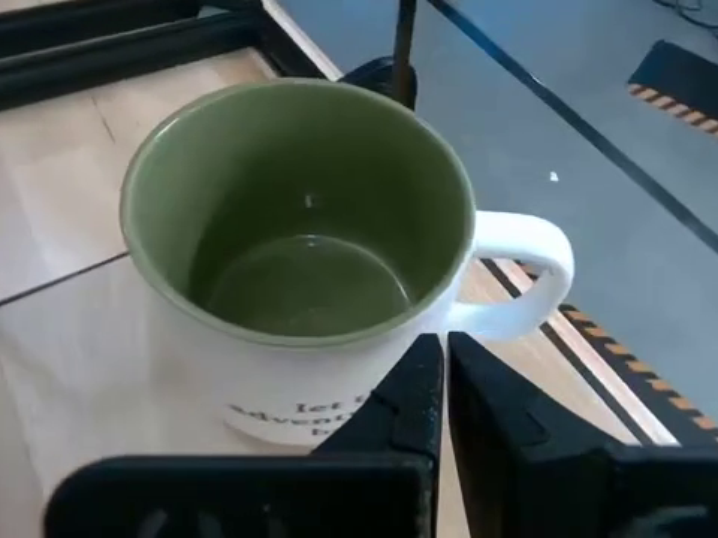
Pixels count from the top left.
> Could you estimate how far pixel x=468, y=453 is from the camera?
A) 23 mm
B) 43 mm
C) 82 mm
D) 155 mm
C
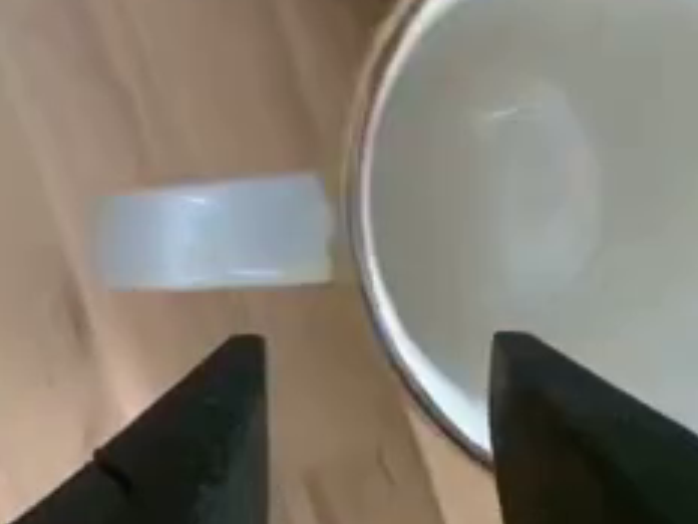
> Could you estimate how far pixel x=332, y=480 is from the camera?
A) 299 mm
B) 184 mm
A
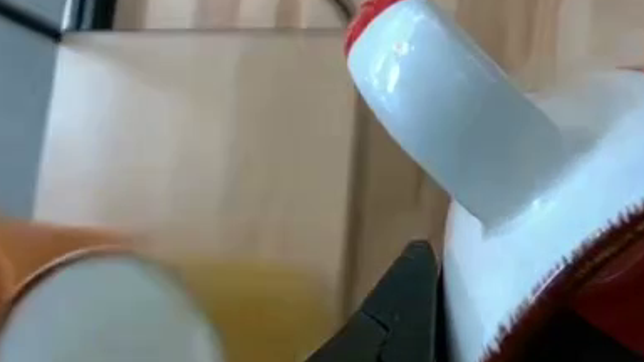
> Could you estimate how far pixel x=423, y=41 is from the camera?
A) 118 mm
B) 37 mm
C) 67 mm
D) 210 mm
C
